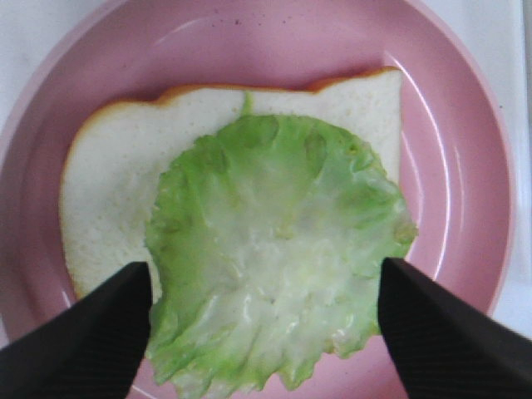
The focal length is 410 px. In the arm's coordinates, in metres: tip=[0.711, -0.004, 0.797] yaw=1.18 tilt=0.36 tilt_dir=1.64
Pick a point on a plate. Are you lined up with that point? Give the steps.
Plate: at (135, 49)
Where the gripper would land: (235, 250)
Offset right in the picture ~ -0.031 m
Offset up in the picture ~ 0.070 m
Picture right, in the arm's axes = (cos(yaw), sin(yaw)) = (cos(1.18), sin(1.18)) = (0.381, 0.925)
Picture up, in the arm's axes = (-sin(yaw), cos(yaw)) = (-0.925, 0.381)
Move = offset right * picture right + offset up * picture up = -0.031 * (0.381, 0.925) + 0.070 * (-0.925, 0.381) = (-0.077, -0.002) m
Goal = tip + move = (0.711, -0.004) + (-0.077, -0.002) = (0.634, -0.006) m
Distance to move = sqrt((-0.077)**2 + (-0.002)**2) = 0.077 m
Lined up (within 0.02 m)? 0.077 >= 0.02, so no
